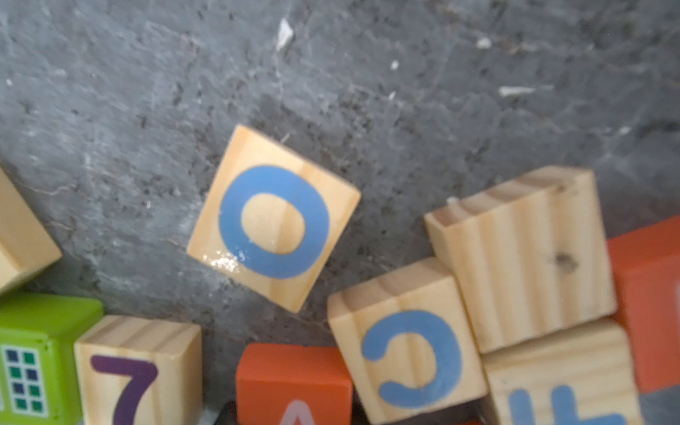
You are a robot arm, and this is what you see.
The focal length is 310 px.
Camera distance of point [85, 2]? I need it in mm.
70 mm
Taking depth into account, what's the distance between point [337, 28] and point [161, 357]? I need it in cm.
8.5 cm
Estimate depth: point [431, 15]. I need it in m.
0.075 m
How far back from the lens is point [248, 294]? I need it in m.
0.084 m
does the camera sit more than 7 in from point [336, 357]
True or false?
false
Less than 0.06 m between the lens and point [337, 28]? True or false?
false
